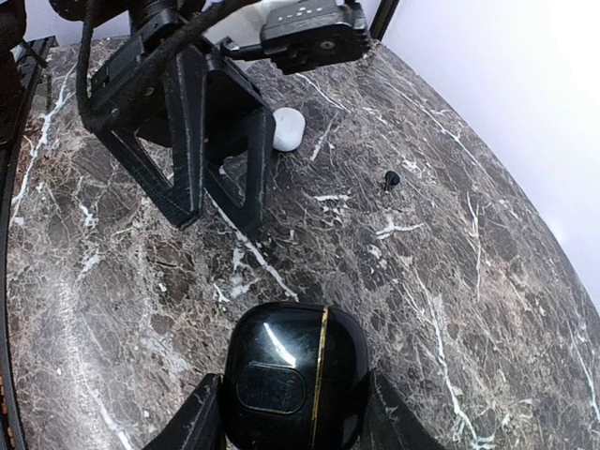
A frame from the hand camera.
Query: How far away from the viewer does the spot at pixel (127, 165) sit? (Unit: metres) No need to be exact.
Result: Looks like 0.14 metres.
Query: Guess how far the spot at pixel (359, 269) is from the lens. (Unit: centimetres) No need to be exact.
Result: I'd say 29 centimetres.
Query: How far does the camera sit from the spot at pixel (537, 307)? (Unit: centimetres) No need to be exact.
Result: About 32 centimetres from the camera.
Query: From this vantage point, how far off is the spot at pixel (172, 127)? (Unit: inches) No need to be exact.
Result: It's roughly 5 inches from the lens.
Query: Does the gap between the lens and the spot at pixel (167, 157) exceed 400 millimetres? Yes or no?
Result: no
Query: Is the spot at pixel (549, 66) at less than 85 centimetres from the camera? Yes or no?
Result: yes
